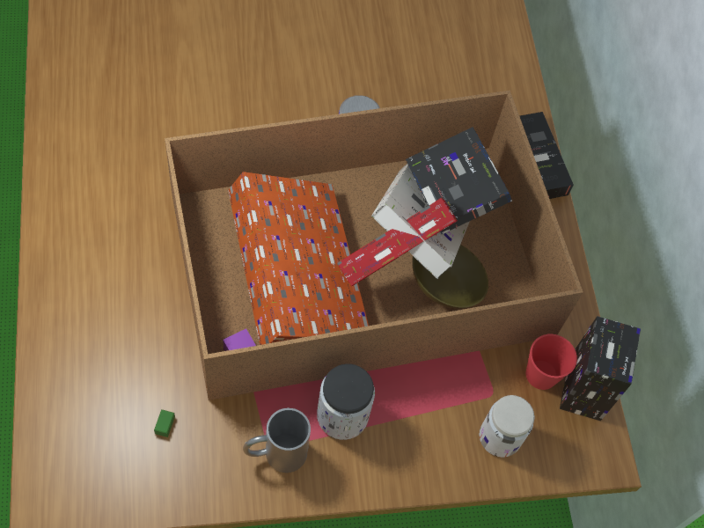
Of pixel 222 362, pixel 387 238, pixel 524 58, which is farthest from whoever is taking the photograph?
pixel 524 58

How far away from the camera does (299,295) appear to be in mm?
1711

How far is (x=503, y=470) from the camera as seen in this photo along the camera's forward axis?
171.5 cm

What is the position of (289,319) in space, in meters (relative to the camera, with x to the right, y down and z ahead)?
(-0.097, 0.086, 1.676)

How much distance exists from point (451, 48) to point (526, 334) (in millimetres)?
639

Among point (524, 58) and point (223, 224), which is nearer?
point (223, 224)

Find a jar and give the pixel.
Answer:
[507,426]

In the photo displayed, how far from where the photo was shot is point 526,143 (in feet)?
5.946

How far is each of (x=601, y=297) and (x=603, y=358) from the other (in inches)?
26.55

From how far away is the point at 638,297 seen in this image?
2089 millimetres

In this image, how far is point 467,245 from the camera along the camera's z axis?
1.902 m

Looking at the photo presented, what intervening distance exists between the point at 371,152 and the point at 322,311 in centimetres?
35.7

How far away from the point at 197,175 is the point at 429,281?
17.42 inches

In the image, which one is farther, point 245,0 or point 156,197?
point 245,0

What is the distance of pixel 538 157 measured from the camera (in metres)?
1.962

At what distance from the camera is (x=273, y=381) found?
1.722m

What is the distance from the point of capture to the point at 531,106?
6.773 ft

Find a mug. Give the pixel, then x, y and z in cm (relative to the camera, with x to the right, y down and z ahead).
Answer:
[284,435], at (-10.7, 27.3, 170.8)

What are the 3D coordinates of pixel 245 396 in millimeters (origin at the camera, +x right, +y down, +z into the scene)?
(-172, 215, 1738)
